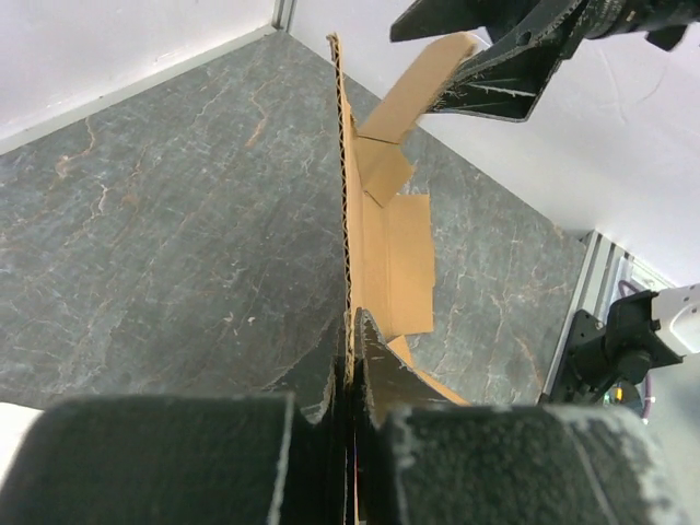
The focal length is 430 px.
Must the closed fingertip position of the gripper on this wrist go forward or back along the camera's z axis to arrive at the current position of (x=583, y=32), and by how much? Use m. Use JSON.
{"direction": "forward", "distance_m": 0.094}

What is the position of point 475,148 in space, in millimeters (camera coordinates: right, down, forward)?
(219, -213, 791)

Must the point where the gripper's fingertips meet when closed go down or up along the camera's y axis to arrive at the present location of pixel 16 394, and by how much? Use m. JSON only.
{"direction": "down", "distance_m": 0.098}

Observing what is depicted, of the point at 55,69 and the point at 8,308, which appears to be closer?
the point at 8,308

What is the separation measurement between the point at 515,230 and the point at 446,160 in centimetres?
17.2

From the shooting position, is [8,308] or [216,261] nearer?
[8,308]

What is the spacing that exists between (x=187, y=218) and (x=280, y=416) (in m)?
0.540

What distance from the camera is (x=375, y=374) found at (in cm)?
8.9

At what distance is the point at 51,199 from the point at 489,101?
48.1 cm

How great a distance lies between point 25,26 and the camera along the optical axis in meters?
0.466

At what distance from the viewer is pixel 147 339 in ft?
1.446

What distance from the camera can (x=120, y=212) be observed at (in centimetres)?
50.5

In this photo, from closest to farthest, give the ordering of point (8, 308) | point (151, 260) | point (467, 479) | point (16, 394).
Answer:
point (467, 479)
point (16, 394)
point (8, 308)
point (151, 260)

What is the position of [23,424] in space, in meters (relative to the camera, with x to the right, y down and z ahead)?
(-0.289, 0.140, 0.368)

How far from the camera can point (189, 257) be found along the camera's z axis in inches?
19.84

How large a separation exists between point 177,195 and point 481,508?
57.6 centimetres

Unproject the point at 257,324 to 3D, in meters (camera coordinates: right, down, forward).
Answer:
(-0.113, 0.069, 0.488)

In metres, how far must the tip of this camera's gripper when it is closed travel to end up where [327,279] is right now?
0.403

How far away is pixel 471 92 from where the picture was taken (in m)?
0.289

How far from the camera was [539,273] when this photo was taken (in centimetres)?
68.7

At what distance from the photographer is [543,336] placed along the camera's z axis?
0.620 m

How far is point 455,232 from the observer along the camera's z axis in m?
0.674

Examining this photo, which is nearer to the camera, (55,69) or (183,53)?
(55,69)

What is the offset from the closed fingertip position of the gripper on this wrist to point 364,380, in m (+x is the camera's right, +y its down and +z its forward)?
(0.004, 0.004, -0.062)

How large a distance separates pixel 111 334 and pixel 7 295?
105mm

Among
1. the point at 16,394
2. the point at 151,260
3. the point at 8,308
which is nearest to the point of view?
the point at 16,394

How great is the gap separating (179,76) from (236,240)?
31.1cm
